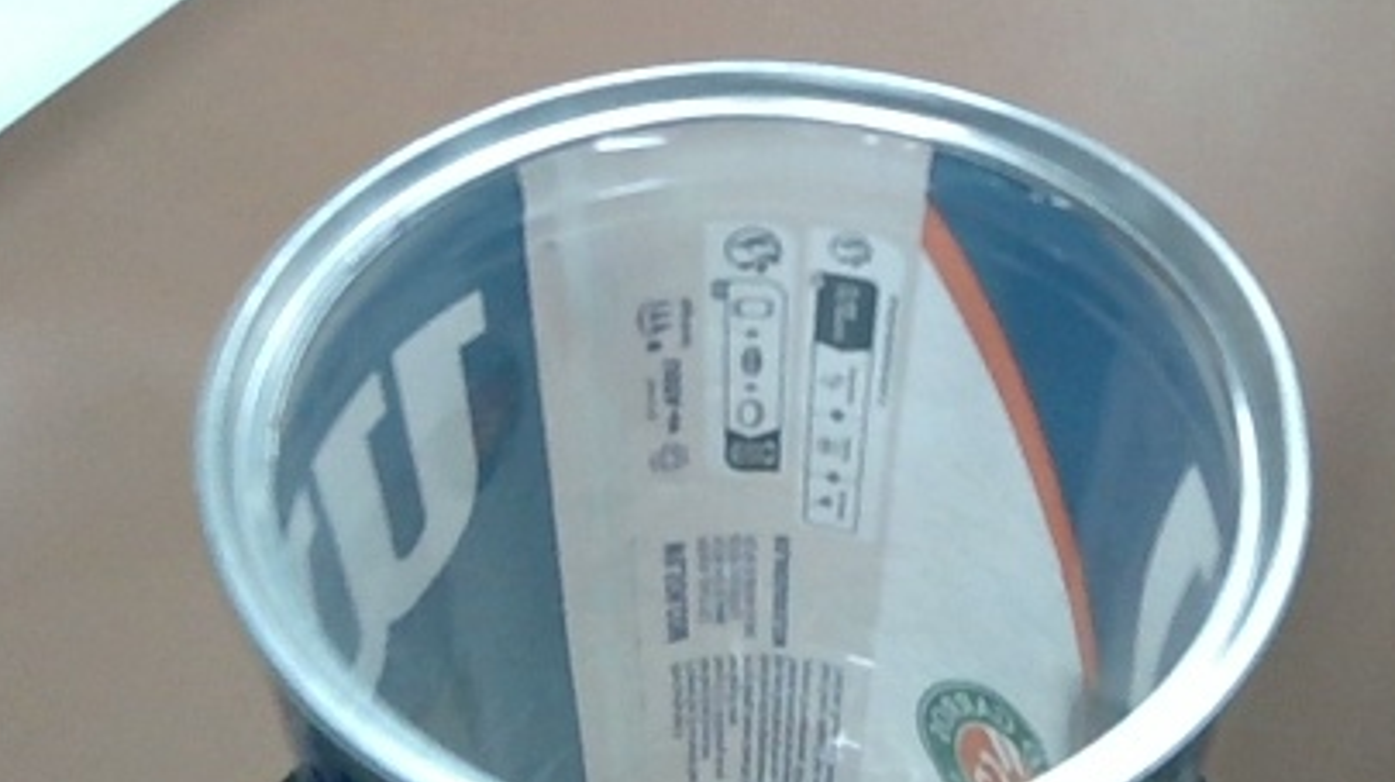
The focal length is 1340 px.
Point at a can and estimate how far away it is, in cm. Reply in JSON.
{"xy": [752, 480], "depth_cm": 17.1}
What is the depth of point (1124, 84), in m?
0.58
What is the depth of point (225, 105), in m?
0.51
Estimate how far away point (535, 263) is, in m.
0.15
